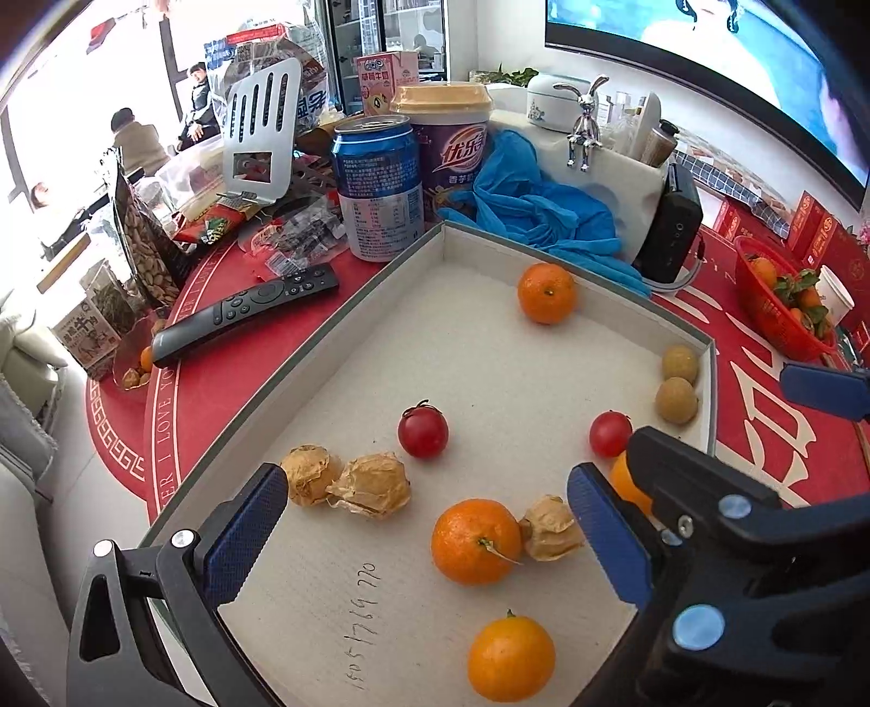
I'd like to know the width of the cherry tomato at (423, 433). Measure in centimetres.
Just about 2.2 cm.
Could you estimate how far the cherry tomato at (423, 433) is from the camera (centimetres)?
Close to 14.0 cm.
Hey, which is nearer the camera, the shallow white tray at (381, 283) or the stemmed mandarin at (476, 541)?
Should be the stemmed mandarin.
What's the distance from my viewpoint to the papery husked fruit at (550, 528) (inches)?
That's 4.3 in.
